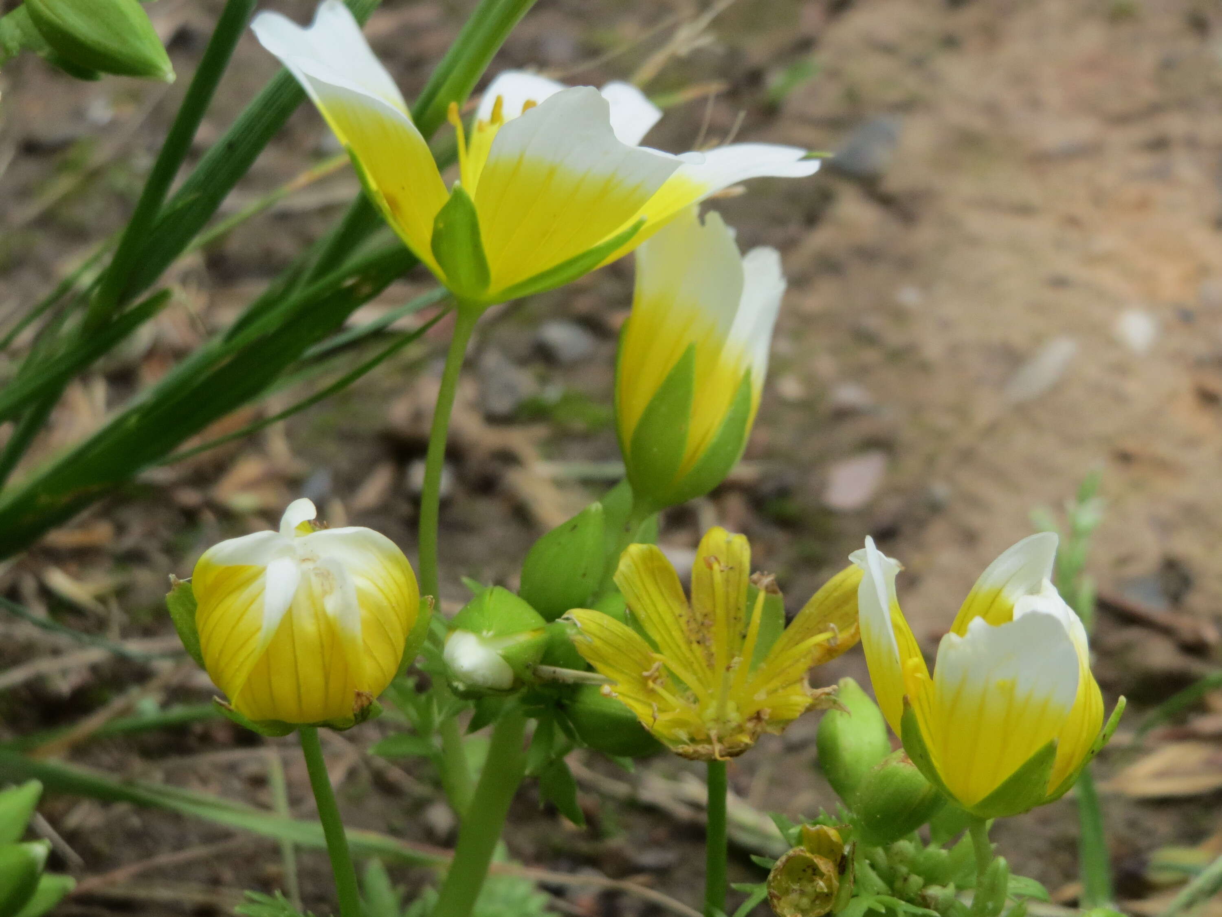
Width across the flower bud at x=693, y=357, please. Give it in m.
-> 0.008 m
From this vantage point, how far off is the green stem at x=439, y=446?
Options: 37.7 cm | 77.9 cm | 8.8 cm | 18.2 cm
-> 8.8 cm
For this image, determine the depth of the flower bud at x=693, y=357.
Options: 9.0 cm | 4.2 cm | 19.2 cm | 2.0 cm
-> 9.0 cm
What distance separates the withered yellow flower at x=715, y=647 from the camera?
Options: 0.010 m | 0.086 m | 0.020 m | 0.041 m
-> 0.086 m
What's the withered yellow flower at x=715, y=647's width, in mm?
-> 13 mm
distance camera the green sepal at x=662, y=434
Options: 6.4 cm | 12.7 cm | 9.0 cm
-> 9.0 cm
